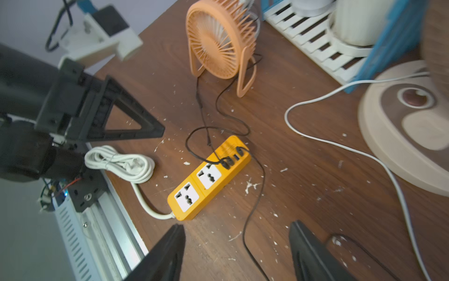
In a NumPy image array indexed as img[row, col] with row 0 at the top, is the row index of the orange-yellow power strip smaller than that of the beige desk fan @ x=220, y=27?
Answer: No.
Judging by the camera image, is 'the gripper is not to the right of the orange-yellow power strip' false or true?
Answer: False.
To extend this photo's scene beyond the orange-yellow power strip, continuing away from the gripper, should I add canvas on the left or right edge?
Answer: Left.
